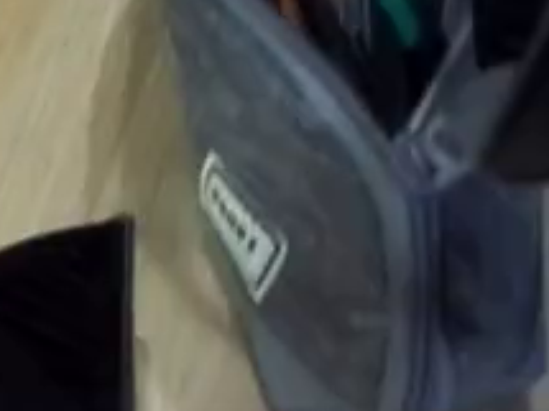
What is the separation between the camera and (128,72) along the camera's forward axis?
0.330 meters

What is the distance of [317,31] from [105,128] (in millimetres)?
81

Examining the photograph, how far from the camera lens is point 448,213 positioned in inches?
8.29

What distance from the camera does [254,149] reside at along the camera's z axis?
0.233 m

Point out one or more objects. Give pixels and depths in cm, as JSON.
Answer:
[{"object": "bag", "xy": [323, 233], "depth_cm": 22.5}]

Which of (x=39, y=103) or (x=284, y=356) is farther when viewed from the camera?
(x=39, y=103)

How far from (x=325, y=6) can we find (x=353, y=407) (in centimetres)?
12.4

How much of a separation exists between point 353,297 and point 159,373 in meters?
0.074

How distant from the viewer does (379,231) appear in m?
0.211

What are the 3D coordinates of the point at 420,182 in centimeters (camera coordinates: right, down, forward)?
(3.0, -0.5, 20.5)

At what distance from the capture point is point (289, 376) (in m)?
0.256

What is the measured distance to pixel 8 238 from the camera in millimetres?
294

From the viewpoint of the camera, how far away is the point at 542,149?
16.6 centimetres

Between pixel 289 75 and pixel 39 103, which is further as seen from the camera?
pixel 39 103

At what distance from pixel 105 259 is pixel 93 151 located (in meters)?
0.153

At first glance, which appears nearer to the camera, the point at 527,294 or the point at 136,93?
the point at 527,294

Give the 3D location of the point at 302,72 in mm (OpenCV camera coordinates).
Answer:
(6, -30, 209)

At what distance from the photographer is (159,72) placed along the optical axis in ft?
1.082
